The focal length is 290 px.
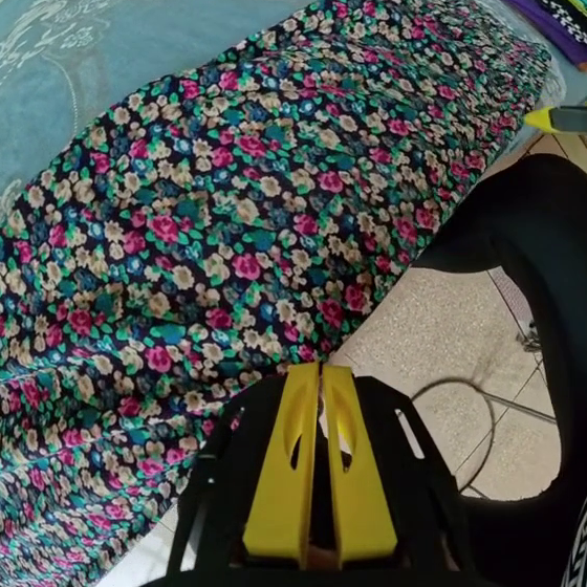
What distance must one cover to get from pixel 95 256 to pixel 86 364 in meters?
0.095

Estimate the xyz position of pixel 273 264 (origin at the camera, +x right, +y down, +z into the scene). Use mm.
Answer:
(-18, -25, 261)

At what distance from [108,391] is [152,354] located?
0.184 feet

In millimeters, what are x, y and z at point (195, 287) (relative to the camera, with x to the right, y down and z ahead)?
(-83, -7, 249)

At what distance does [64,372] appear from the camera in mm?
219

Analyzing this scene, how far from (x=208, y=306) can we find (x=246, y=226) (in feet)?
0.247

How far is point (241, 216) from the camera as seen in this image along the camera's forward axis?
0.257m

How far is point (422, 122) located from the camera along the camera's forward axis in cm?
27.7

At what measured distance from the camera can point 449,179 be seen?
288 mm

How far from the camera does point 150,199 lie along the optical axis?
247mm

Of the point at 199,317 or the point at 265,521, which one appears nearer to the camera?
the point at 265,521

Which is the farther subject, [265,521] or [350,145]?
[350,145]

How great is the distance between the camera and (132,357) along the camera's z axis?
0.766 feet

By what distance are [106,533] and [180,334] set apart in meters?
0.250

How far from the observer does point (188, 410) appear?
236mm

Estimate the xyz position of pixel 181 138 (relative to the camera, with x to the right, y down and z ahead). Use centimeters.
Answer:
(-10.1, -14.6, 25.1)

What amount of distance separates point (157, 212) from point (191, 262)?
0.184ft

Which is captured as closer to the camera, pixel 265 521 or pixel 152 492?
pixel 265 521

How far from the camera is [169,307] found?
24.4 cm

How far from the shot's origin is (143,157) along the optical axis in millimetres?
246

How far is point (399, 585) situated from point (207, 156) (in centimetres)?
29.9
